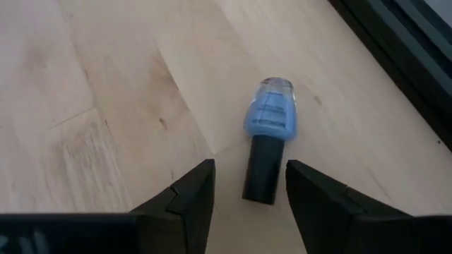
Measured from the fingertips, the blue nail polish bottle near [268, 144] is 15 millimetres away.
